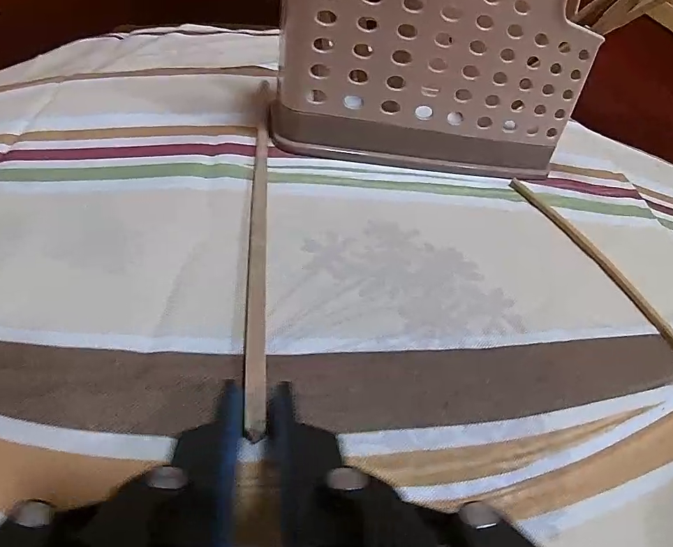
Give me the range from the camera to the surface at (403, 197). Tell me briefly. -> It's about 21.0 cm away.
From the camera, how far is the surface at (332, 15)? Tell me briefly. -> Roughly 17.2 cm.
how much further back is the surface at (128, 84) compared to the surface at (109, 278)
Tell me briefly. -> Depth difference is 11.3 cm.
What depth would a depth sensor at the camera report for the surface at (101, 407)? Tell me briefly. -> Estimated at 11.3 cm.
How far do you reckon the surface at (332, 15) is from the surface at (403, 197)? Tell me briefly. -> Just about 9.4 cm.
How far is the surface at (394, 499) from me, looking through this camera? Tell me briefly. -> Its depth is about 7.4 cm.
